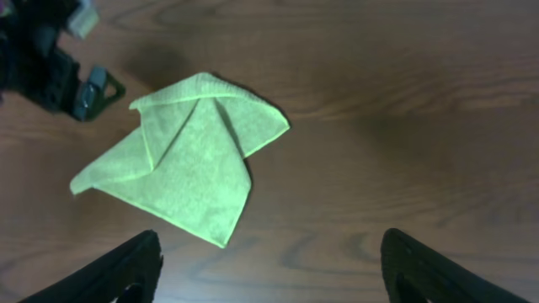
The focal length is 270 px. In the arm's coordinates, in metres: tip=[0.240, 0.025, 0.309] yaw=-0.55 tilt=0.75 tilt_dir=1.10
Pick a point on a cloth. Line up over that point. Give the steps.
Cloth: pixel (173, 169)
Spot straight below the gripper: (284, 244)
Offset right in the picture ≈ -0.176 m
Offset up in the picture ≈ 0.111 m
Picture right, in the arm's axes = (cos(yaw), sin(yaw)) = (cos(-0.55), sin(-0.55)) = (0.853, -0.523)
Picture up, in the arm's axes = (-sin(yaw), cos(yaw)) = (0.523, 0.853)
Move = offset right × picture right + offset up × picture up = -0.176 × (0.853, -0.523) + 0.111 × (0.523, 0.853) = (-0.092, 0.187) m
New position = tip + move = (0.240, 0.025) + (-0.092, 0.187) = (0.148, 0.212) m
Distance to move = √((-0.092)² + 0.187²) = 0.208 m
Already lined up (within 0.02 m)? 0.208 ≥ 0.02, so no
